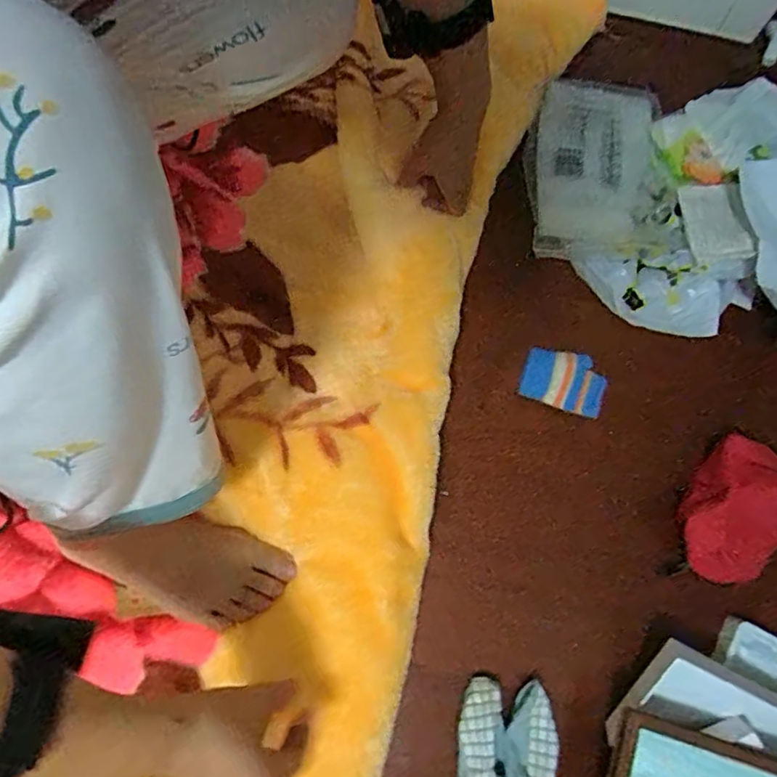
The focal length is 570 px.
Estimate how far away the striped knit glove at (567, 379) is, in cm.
56.1
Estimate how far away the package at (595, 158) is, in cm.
60.8
